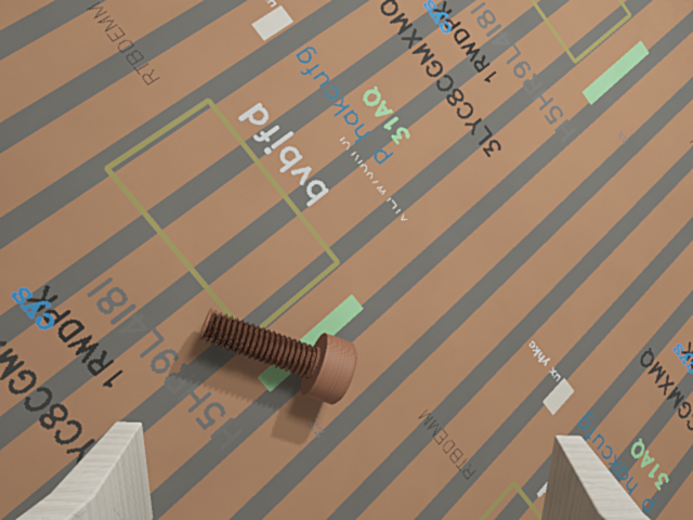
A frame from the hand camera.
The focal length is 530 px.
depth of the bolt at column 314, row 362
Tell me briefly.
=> 0.242 m or so.
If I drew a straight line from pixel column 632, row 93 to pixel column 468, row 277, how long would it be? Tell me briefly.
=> Looks like 0.170 m.
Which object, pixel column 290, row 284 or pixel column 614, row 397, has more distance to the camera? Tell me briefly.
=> Pixel column 614, row 397, I'd say.
